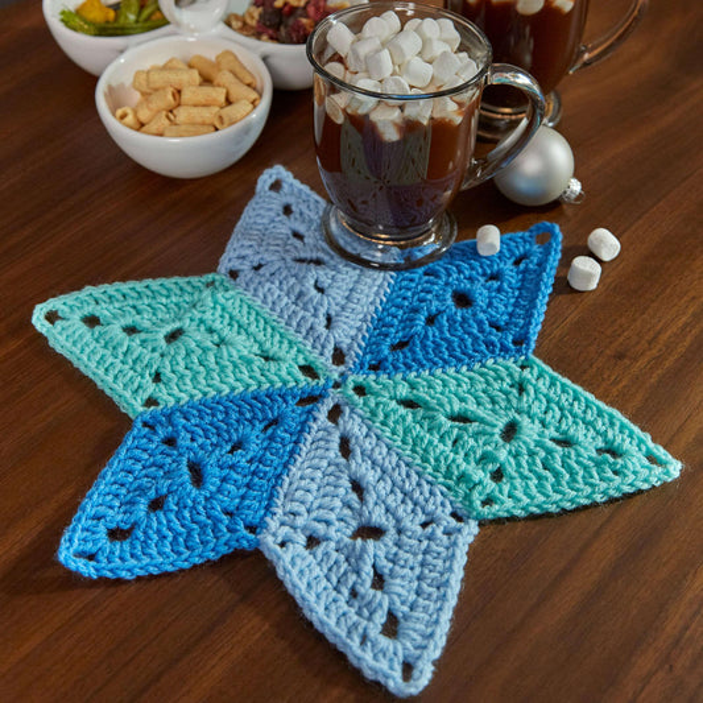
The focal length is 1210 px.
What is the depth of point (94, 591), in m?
0.566
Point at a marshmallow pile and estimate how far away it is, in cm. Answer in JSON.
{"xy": [398, 70], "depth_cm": 62.8}
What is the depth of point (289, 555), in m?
0.571
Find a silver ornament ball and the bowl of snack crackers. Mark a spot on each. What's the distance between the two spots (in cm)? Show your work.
Silver ornament ball: at (540, 170), depth ≈ 70.4 cm
Bowl of snack crackers: at (185, 103), depth ≈ 74.1 cm
Offset in the image plane ≈ 21.7 cm
Depth offset = 74.1 - 70.4 = 3.7 cm
Straight-line distance = √(offset in the image plane² + depth offset²) = √(21.7² + 3.7²) = 22.0 cm
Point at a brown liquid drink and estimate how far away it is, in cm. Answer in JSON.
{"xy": [395, 165], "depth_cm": 64.1}
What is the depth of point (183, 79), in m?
0.748
